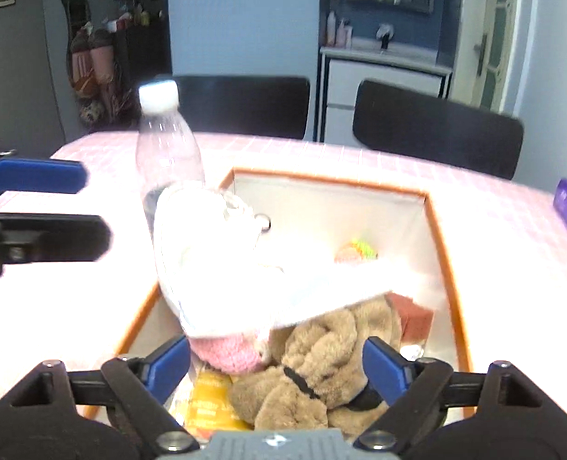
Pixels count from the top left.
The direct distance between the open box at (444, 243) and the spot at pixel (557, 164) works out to 73.8 centimeters.
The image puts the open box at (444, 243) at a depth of 26.5 centimeters.
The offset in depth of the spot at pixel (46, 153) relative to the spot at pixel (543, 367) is 195.5 centimeters.
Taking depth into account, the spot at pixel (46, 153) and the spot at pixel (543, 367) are 301.1 centimeters apart.
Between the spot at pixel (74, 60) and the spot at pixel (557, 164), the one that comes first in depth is the spot at pixel (557, 164).
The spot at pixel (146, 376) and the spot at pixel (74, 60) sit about 319.4 centimeters from each other.
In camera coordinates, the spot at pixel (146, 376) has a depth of 9.8 centimeters.
